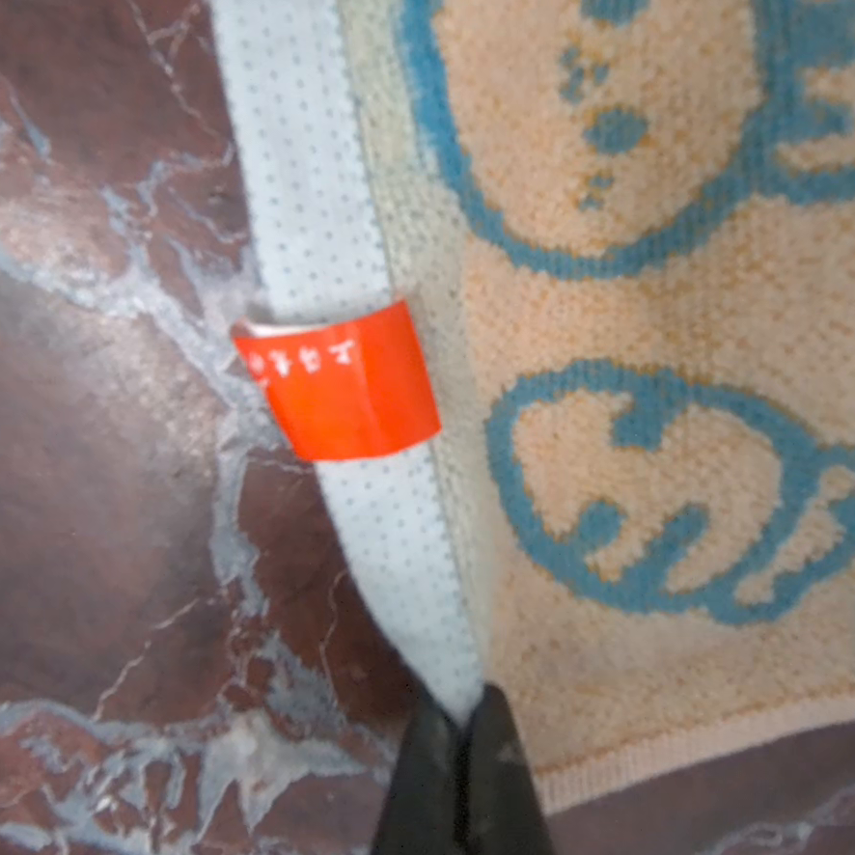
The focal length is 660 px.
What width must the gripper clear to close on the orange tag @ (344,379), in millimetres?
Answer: 21
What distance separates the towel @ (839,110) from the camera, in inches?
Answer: 3.5
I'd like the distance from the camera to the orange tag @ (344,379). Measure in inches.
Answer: 3.3
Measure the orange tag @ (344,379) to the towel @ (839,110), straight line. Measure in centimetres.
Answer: 7.4
